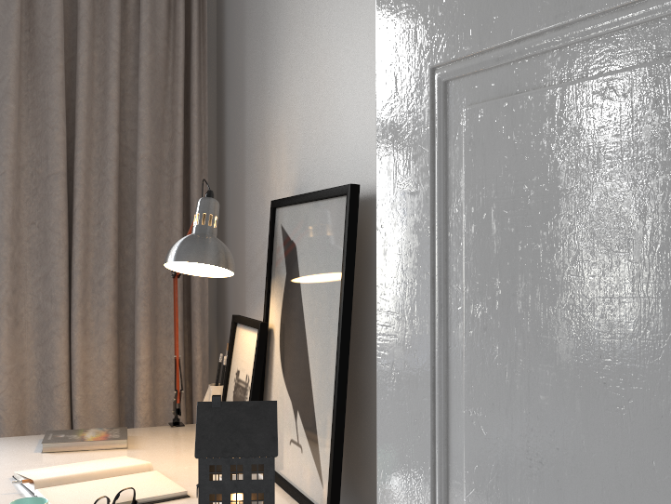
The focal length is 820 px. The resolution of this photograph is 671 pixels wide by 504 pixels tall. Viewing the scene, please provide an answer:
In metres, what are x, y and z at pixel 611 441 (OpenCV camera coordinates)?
(0.26, 0.17, 0.77)

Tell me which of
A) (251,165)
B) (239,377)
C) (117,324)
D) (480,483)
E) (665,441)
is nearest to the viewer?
(665,441)

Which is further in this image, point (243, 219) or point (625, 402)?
point (243, 219)

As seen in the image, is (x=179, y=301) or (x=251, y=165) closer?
(x=251, y=165)

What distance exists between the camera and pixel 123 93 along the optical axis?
8.25 ft

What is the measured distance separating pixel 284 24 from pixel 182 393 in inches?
45.0

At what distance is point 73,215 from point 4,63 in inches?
18.4

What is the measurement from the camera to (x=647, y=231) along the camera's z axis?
0.74 m

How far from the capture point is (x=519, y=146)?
87cm

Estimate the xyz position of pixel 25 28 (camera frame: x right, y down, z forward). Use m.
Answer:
(-0.91, -0.66, 2.39)

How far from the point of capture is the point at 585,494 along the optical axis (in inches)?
31.4

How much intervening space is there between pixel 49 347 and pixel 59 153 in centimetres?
56

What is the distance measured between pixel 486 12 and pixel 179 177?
1710 mm

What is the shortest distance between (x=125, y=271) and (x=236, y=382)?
2.24 feet

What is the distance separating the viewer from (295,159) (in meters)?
1.93

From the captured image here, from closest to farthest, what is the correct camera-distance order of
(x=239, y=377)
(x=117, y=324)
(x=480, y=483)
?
(x=480, y=483) < (x=239, y=377) < (x=117, y=324)

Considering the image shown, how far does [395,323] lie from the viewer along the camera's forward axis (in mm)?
1073

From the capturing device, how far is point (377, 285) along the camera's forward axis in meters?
1.11

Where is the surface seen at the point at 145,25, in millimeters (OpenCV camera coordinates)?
(-570, -678, 2452)

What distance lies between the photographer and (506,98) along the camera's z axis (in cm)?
89

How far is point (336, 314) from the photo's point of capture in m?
1.52

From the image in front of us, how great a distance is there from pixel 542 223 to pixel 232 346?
1.36m

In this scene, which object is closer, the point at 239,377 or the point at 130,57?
the point at 239,377
